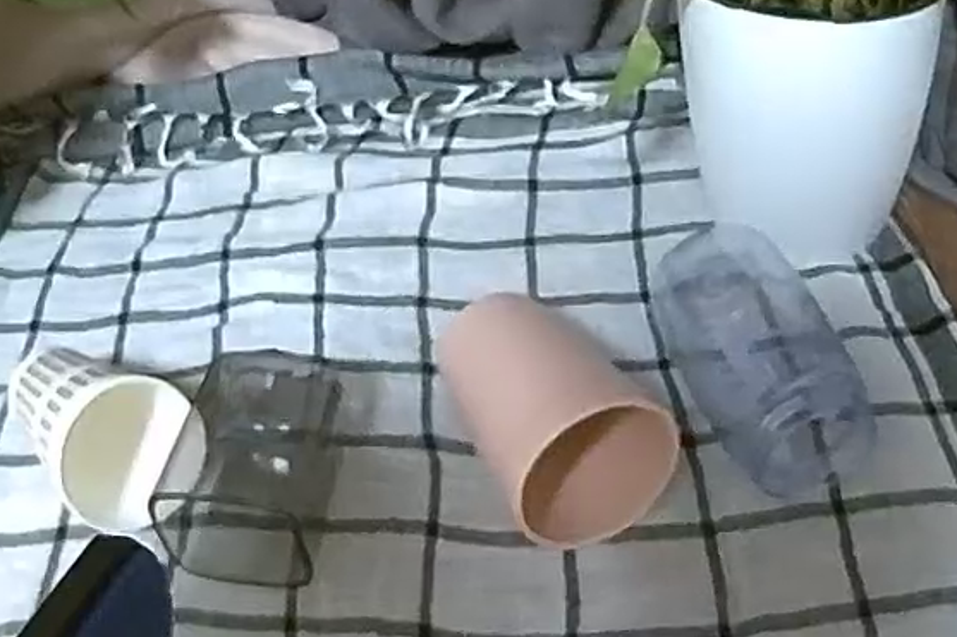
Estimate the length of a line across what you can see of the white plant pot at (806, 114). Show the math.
True size ≈ 11.8 cm
Edge pixels: (695, 130), (919, 134)
Size in pixels = sqrt((919 - 695)^2 + (134 - 130)^2) = 224 px
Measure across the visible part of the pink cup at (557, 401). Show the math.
True size ≈ 12.0 cm
Edge pixels: (498, 294), (626, 526)
Size in pixels = sqrt((626 - 498)^2 + (526 - 294)^2) = 265 px
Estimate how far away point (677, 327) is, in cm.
47.4
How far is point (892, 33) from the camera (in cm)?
47.3
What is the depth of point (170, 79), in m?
0.71
